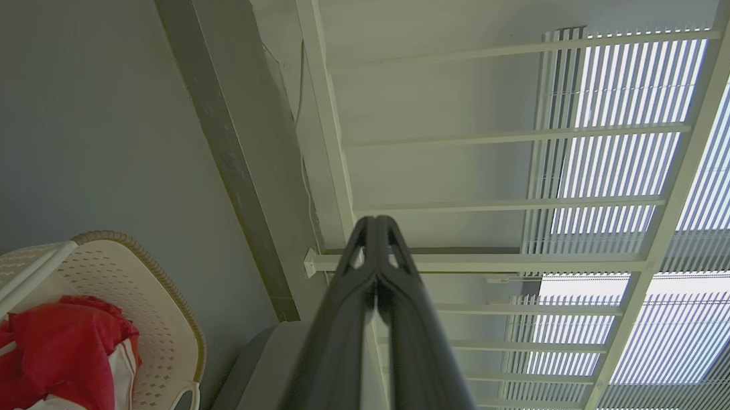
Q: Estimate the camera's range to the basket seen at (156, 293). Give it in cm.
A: 43.6 centimetres
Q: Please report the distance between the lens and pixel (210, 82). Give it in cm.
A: 64.7 centimetres
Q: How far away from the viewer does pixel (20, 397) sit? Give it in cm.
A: 31.8 centimetres
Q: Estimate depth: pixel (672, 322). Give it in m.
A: 1.098 metres
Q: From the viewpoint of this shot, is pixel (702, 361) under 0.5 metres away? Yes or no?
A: No
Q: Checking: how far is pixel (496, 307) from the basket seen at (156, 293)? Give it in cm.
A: 98.0 centimetres
